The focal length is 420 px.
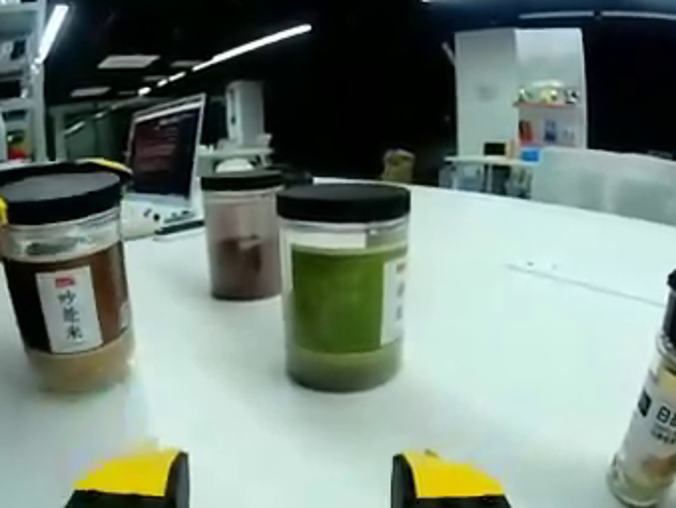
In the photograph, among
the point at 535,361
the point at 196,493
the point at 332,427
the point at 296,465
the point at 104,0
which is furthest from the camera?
the point at 104,0

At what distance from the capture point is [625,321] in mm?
332

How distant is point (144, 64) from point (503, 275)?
5.702m

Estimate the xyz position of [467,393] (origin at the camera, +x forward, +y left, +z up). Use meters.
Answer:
(0.250, -0.084, -0.088)

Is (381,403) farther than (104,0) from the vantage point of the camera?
No

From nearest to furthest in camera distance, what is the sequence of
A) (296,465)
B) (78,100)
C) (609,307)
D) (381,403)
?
(296,465) → (381,403) → (609,307) → (78,100)

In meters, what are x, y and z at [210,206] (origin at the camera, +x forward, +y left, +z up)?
(0.398, 0.124, 0.047)

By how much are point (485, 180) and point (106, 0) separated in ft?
14.036

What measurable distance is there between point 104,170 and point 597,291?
1.620 ft

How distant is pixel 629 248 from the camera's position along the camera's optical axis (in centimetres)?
58.5

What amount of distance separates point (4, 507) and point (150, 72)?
5.978m

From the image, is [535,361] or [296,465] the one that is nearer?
[296,465]

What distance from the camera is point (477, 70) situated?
5.106 meters

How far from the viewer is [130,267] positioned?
51.1cm

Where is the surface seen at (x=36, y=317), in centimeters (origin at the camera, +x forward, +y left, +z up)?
(20.9, 18.3, -3.9)

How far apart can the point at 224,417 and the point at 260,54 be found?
5662 mm

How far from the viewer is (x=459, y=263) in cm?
51.1

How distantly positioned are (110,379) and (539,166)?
1.166 metres

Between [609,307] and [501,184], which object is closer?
[609,307]

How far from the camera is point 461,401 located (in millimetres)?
242

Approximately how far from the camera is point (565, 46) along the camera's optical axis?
3287 millimetres

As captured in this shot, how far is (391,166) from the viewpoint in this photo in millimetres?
5701

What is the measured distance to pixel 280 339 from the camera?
0.327 meters
